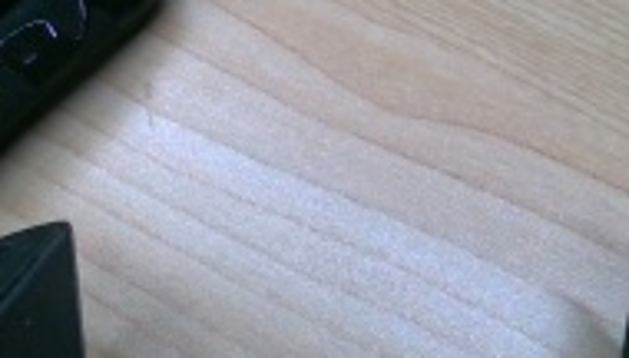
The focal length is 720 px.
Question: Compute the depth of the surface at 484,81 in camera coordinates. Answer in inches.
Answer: 5.1 in

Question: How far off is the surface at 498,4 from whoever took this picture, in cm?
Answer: 14.0 cm

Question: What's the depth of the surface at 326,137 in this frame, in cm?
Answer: 12.3 cm

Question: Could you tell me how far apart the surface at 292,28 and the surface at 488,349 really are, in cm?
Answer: 6.8 cm

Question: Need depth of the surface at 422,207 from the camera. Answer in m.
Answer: 0.117 m

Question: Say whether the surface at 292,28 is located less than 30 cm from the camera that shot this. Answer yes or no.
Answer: yes

